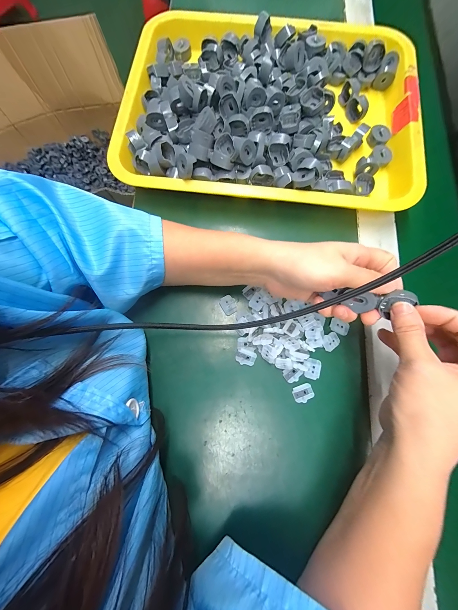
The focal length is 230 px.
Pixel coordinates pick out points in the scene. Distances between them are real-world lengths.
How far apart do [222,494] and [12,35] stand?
50.55 inches

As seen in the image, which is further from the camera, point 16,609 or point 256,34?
point 256,34

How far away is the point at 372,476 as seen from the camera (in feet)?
0.564

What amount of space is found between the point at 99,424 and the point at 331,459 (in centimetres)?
22.2

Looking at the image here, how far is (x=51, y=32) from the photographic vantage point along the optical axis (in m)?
0.683

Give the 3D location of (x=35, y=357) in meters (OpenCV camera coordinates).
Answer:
(-0.148, 0.041, 0.173)

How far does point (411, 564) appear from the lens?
14.6cm

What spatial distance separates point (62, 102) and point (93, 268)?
1.086 m

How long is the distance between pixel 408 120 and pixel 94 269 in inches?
16.39

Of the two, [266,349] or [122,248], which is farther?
[266,349]

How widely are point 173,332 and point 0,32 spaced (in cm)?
112.4

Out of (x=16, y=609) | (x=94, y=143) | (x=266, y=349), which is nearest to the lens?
(x=16, y=609)

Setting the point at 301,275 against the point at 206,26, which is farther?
the point at 206,26

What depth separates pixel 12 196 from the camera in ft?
0.571

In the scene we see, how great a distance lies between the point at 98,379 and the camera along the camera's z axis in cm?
19.4

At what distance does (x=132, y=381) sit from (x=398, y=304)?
0.238m

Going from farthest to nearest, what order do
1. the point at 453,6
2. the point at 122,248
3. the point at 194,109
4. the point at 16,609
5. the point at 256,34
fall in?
the point at 453,6
the point at 256,34
the point at 194,109
the point at 122,248
the point at 16,609

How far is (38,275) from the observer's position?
180 mm

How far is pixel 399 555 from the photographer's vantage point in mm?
148

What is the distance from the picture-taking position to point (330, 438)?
239 mm

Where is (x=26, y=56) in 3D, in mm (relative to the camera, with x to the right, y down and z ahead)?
(-658, -809, 731)

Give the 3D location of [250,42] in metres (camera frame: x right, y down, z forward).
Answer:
(0.031, -0.376, 0.322)

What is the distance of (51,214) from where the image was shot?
0.195m
